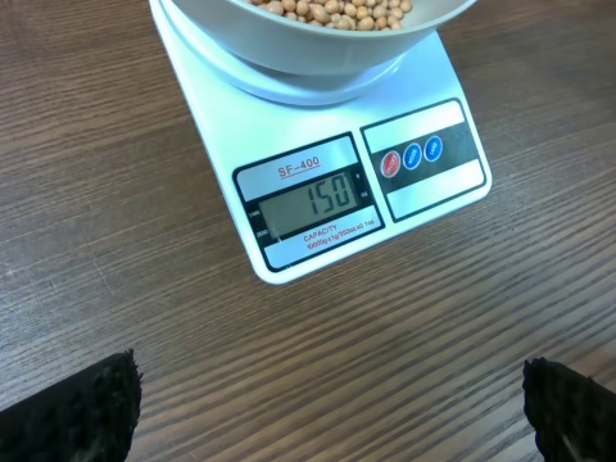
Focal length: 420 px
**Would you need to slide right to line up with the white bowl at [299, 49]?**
No

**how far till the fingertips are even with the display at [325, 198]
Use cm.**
That'd be 13.4 centimeters.

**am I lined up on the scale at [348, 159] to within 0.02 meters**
Yes

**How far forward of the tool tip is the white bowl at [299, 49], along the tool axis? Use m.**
Around 0.097 meters to go.

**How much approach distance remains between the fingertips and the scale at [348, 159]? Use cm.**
14.7 centimeters or so.

